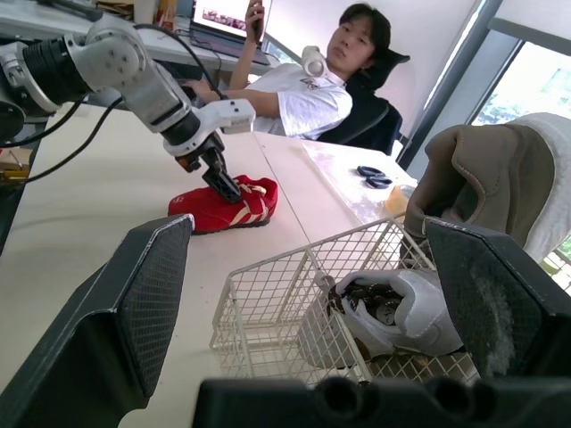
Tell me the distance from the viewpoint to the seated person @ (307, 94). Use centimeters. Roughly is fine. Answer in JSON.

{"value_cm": 101}

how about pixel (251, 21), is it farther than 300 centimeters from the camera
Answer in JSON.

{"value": false}

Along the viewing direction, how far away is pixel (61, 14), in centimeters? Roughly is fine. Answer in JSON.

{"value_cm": 99}

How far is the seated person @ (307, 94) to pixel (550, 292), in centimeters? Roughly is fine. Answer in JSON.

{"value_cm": 102}

